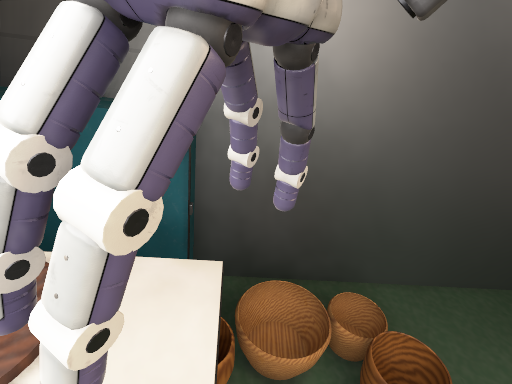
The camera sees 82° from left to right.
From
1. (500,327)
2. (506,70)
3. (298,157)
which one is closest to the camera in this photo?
(298,157)

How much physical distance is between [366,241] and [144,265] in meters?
1.650

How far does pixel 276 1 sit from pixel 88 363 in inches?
6.80

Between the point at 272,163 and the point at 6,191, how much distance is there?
1666 mm

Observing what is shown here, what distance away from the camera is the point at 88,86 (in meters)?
0.133

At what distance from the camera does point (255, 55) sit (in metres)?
1.490

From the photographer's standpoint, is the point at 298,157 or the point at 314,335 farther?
the point at 314,335

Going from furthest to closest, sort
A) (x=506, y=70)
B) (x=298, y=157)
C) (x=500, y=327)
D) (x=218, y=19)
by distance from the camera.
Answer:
(x=500, y=327) > (x=506, y=70) > (x=298, y=157) > (x=218, y=19)

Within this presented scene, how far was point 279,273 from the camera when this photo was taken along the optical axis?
7.163 feet

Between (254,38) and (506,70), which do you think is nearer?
(254,38)

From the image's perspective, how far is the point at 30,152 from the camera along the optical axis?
12.5 centimetres

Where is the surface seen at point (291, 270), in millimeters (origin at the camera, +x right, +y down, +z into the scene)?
(262, 580, 2176)

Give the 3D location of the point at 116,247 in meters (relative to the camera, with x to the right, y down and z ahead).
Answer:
(-0.051, 0.020, 0.107)

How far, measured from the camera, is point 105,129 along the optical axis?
0.107 m

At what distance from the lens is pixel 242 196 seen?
1.864 meters

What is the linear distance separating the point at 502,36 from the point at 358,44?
74.6 centimetres

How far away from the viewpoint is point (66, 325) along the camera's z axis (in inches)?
4.34

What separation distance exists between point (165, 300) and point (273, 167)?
1151mm

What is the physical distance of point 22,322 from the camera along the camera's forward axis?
0.513ft

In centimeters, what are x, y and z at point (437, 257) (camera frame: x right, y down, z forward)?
(135.0, 48.7, 219.2)

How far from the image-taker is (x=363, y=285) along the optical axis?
7.374 feet
